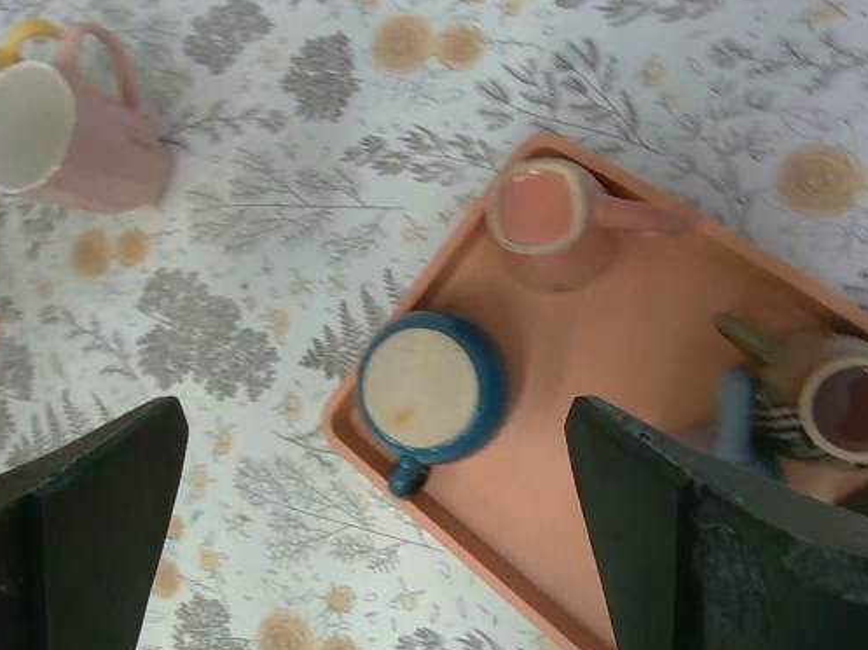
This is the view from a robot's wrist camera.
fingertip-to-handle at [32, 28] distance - 43 centimetres
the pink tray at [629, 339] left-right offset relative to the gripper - right: 14 centimetres
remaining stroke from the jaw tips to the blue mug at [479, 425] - 10 centimetres
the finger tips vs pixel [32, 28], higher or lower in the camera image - lower
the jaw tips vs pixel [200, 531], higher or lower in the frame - higher
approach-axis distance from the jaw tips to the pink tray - 16 centimetres
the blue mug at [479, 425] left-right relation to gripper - right
